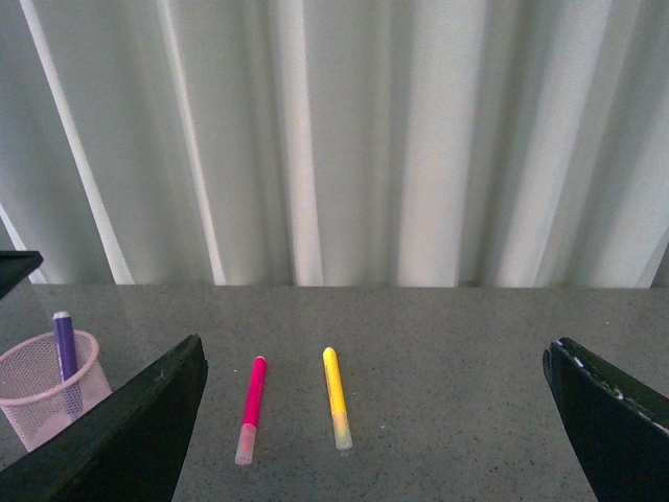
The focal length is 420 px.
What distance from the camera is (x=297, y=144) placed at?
1.761ft

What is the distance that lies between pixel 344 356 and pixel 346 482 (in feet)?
0.532

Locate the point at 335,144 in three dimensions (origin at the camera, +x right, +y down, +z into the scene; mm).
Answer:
(0, -143, 537)

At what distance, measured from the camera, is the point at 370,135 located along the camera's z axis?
55.8cm

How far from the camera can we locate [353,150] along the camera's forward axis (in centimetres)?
55.5

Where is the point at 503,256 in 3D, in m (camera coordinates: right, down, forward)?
(0.255, 0.001, 0.630)

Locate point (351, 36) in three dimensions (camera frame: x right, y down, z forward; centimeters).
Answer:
(1.9, -25.7, 48.3)

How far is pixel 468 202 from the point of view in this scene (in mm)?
572

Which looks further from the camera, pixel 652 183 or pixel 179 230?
pixel 179 230

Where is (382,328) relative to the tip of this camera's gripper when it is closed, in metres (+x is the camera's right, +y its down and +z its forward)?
(0.054, 0.074, 0.452)

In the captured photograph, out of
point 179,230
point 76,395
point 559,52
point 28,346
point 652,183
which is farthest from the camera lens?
point 179,230

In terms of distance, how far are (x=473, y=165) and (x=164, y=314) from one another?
471 mm

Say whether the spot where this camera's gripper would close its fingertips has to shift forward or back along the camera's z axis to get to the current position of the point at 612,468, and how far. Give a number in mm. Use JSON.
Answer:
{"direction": "back", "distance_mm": 22}

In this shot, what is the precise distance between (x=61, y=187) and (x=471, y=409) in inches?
25.46

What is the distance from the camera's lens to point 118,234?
61.1 centimetres

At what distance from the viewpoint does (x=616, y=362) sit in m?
0.491

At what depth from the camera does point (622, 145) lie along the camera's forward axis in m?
0.560

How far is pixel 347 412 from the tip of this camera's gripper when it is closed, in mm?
363

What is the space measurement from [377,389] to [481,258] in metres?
0.317

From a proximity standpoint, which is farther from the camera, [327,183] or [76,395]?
[327,183]

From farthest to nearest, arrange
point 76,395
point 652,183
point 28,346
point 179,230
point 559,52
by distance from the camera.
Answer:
point 179,230 → point 652,183 → point 559,52 → point 28,346 → point 76,395

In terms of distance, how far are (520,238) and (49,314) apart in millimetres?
689

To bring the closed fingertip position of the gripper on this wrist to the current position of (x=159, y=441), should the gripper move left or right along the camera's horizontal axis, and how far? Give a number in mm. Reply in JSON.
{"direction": "left", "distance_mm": 42}

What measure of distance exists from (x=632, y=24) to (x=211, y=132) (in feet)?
1.711

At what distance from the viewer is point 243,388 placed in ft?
1.531

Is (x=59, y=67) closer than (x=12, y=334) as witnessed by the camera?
Yes

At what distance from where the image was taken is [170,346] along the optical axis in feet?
1.752
